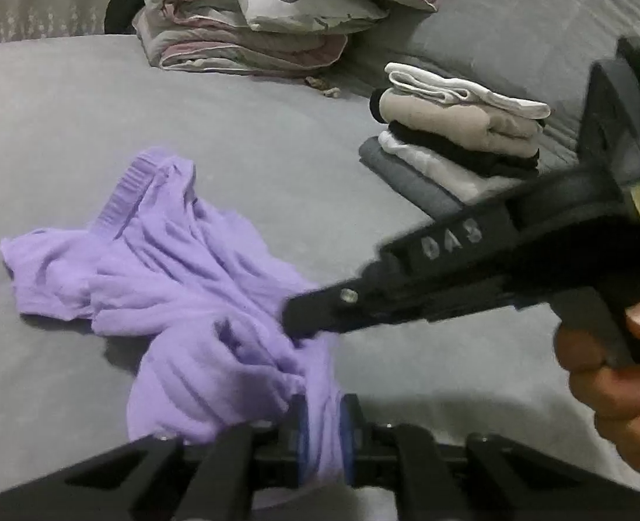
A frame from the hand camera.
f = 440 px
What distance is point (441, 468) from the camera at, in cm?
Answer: About 8.0 cm.
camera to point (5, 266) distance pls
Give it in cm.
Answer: About 24.1 cm.
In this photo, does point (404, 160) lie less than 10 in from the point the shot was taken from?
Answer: No.
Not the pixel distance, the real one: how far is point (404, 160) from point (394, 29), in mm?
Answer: About 582 mm.
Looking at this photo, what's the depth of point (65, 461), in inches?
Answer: About 6.1 in.
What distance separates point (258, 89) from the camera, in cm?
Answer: About 80.2 cm.
